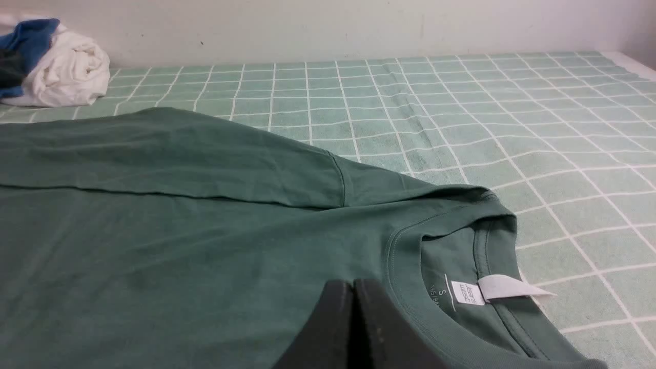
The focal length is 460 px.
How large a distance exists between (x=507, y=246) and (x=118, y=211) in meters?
0.324

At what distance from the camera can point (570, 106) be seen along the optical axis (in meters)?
0.573

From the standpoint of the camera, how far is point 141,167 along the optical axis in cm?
46.1

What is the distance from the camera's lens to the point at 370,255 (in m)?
0.354

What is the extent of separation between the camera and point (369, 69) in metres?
0.703

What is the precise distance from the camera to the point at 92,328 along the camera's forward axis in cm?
30.1

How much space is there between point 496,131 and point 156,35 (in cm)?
51.8

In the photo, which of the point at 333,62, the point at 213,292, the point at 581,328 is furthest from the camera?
the point at 333,62

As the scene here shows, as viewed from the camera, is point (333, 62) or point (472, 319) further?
point (333, 62)

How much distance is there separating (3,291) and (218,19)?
50.1cm

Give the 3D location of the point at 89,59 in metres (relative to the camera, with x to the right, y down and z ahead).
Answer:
(-0.356, -0.192, 0.669)

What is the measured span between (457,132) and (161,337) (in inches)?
14.54

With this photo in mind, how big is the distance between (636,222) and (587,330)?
138mm

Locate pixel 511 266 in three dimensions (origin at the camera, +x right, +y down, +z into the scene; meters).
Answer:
(0.126, 0.053, 0.340)

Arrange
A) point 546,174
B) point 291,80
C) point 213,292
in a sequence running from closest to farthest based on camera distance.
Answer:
point 213,292 → point 546,174 → point 291,80

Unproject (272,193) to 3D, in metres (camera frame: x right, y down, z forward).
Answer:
(-0.060, 0.001, 0.426)

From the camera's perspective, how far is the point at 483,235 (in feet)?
1.208

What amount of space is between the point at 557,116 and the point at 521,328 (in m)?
0.342

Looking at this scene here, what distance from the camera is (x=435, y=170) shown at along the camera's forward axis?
0.456 meters

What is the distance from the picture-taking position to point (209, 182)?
0.441 meters

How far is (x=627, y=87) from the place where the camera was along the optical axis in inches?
24.38

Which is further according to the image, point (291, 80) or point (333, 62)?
point (333, 62)
